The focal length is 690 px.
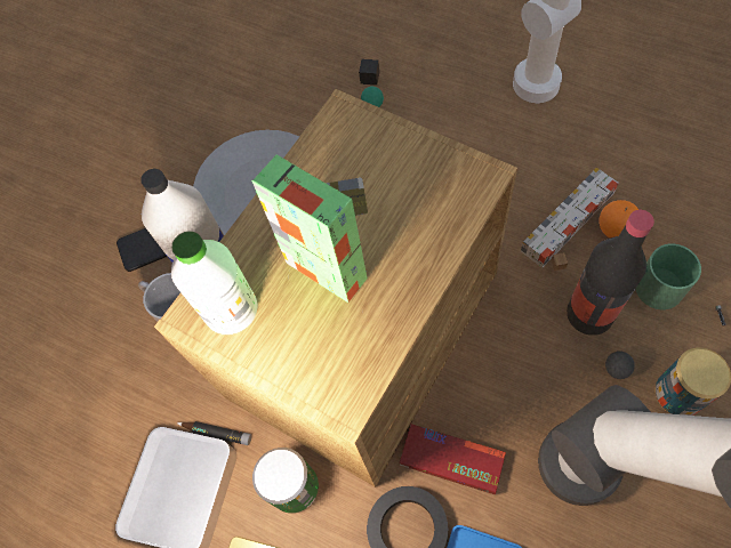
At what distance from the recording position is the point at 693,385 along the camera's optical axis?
0.928 metres

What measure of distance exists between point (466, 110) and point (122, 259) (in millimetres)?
678

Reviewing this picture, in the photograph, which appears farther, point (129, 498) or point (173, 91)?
point (173, 91)

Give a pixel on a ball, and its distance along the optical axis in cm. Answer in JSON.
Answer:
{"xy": [372, 96], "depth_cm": 128.0}

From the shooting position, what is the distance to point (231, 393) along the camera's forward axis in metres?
0.980

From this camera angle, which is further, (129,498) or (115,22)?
(115,22)

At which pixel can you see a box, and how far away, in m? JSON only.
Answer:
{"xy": [452, 459], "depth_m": 1.000}

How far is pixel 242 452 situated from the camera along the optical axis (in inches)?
41.51

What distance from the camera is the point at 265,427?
1068 millimetres

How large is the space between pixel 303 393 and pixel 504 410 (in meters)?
0.405

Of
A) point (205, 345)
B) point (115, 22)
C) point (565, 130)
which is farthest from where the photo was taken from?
point (115, 22)

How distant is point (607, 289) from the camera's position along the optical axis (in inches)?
36.82

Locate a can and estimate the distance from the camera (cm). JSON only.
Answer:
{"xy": [692, 381], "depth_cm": 93.0}

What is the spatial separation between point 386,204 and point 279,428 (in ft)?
1.303

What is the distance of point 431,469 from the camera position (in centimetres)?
99.7

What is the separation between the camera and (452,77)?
4.379 feet

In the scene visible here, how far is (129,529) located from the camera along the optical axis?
1018 millimetres

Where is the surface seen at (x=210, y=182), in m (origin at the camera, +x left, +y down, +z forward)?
(0.278, -0.166, 1.259)

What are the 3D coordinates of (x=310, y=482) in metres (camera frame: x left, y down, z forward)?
(0.075, 0.285, 0.949)

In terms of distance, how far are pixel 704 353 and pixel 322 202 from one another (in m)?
0.617
